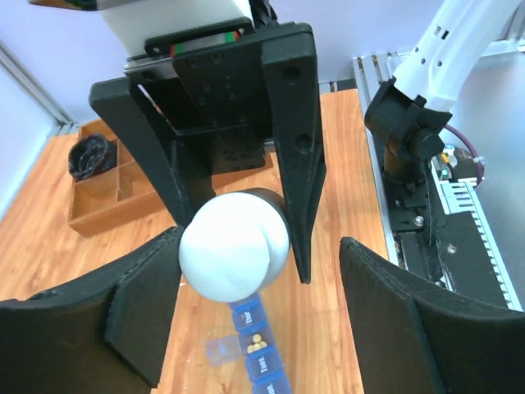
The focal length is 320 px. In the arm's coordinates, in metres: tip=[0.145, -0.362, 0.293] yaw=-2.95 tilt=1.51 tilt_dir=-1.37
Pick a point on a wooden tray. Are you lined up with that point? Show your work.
Wooden tray: at (119, 196)
Spot straight below the gripper: (265, 239)
Offset right in the image ≈ -0.311 m
Offset up in the image ≈ 0.238 m
Image right, in the arm's axes = (cos(yaw), sin(yaw)) = (cos(-2.95), sin(-2.95)) = (-0.982, -0.190)
Image up, in the arm's axes = (-sin(yaw), cos(yaw)) = (0.190, -0.982)
Move = offset right × image right + offset up × image up = -0.311 × (-0.982, -0.190) + 0.238 × (0.190, -0.982) = (0.351, -0.175) m
New position = tip + move = (0.145, -0.362) + (0.351, -0.175) = (0.496, -0.537) m
Distance to move = √(0.351² + (-0.175)²) = 0.392 m
Lined up (within 0.02 m)? 0.392 ≥ 0.02, so no
